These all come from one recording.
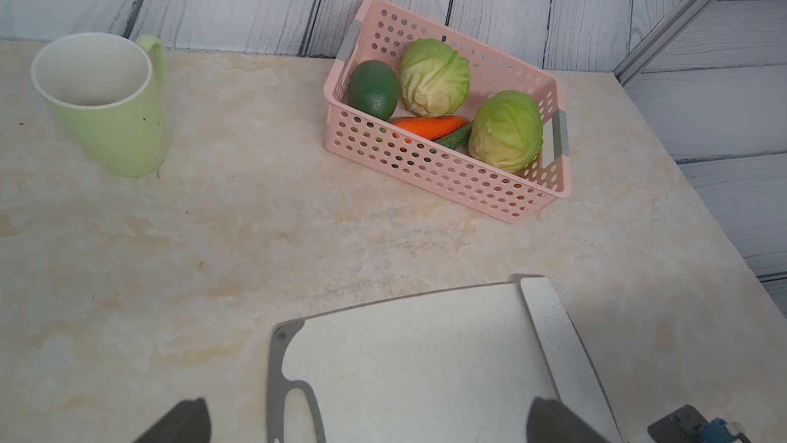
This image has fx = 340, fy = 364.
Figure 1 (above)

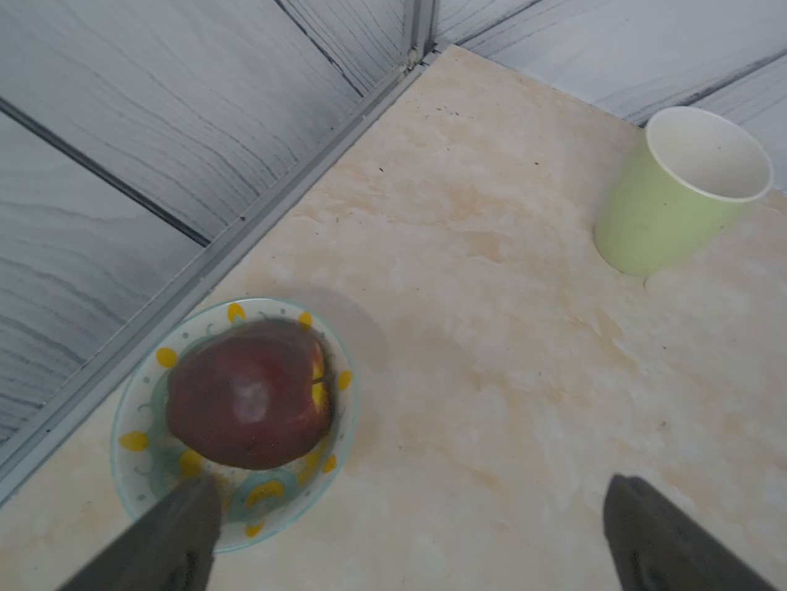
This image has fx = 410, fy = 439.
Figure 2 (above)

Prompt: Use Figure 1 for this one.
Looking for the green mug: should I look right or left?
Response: left

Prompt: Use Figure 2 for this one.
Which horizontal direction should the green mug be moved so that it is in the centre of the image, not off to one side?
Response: left

